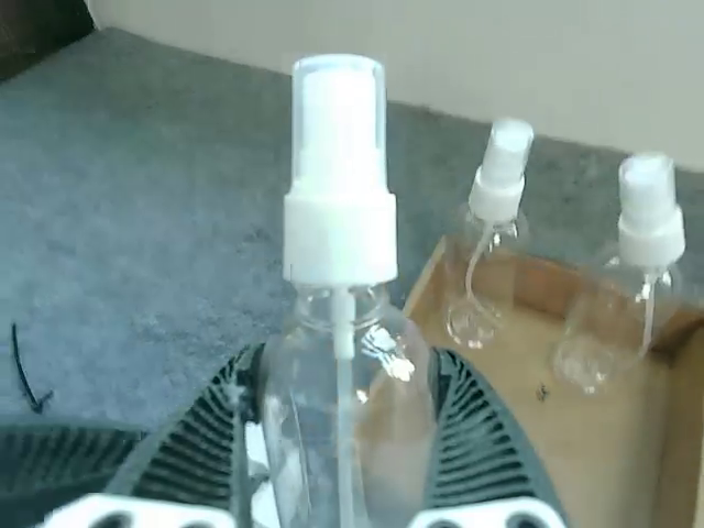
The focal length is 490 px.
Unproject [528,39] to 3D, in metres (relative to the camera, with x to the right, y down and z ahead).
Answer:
(0.122, -0.168, 0.371)

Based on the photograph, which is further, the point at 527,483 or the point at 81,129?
the point at 81,129

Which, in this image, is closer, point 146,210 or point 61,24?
point 146,210

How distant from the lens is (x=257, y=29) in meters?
0.490

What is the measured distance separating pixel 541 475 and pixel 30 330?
1.174 ft

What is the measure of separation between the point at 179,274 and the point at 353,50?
0.255m

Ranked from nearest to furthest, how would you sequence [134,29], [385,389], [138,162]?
[385,389] → [138,162] → [134,29]

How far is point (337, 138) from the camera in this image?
89mm

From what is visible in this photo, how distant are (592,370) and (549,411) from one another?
3.5 cm

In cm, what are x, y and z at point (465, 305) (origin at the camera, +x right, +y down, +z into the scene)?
(6.1, 2.5, 30.0)

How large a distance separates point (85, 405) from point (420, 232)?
0.792 feet

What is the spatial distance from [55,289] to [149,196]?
4.00 inches

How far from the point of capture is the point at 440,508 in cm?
7.6

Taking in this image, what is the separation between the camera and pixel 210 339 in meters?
0.317

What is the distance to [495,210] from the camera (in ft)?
0.723

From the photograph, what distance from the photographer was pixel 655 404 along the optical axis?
0.266m

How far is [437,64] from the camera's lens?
1.379ft

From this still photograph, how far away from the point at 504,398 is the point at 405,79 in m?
0.297

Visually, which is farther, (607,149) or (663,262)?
(607,149)

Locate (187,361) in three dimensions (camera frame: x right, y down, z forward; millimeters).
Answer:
(-110, 60, 308)

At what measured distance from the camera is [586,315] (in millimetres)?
243

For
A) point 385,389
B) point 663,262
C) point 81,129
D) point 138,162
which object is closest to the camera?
point 385,389

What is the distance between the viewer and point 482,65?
1.318ft
